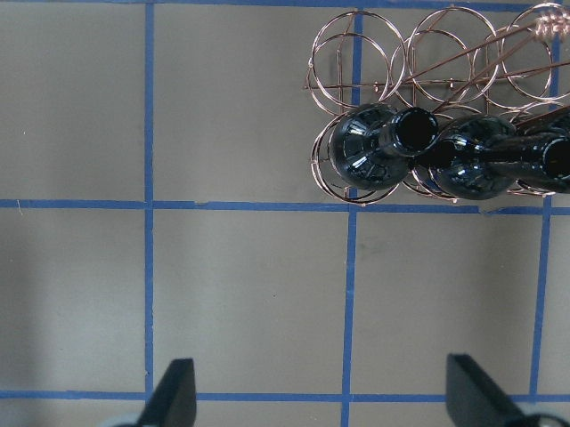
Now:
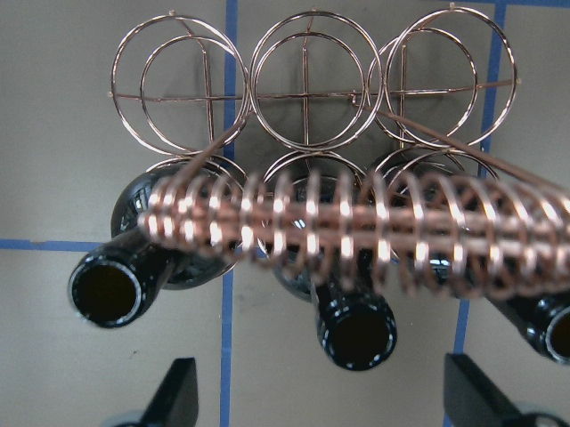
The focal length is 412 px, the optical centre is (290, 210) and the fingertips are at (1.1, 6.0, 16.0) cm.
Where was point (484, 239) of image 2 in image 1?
out of view
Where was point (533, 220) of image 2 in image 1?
out of view
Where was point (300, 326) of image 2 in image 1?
[410, 269]
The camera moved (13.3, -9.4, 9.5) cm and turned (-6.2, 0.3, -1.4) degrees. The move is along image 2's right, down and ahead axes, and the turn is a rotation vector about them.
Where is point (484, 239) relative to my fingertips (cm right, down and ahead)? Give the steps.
Match in image 1: out of view, so can't triangulate
Depth ≈ 16.0 cm
Right of the camera = (x - centre x) * depth / focal length = (484 - 290) * 16.0 / 412 = 7.5 cm
Down from the camera = (y - centre y) * depth / focal length = (239 - 210) * 16.0 / 412 = 1.1 cm
From the fingertips = (right, down, depth) - fingertips = (7.5, 1.1, 16.0) - (1.1, 6.0, 16.0) = (6.4, -4.9, 0.0) cm
Is that point where the fingertips would close? no
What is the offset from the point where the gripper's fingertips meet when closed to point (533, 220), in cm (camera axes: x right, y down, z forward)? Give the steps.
Match in image 1: out of view, so can't triangulate
Depth ≈ 14.9 cm
Right of the camera = (x - centre x) * depth / focal length = (533 - 290) * 14.9 / 412 = 8.8 cm
Down from the camera = (y - centre y) * depth / focal length = (220 - 210) * 14.9 / 412 = 0.4 cm
From the fingertips = (right, down, depth) - fingertips = (8.8, 0.4, 14.9) - (1.1, 6.0, 16.0) = (7.7, -5.6, -1.1) cm
Is that point where the fingertips would close? no
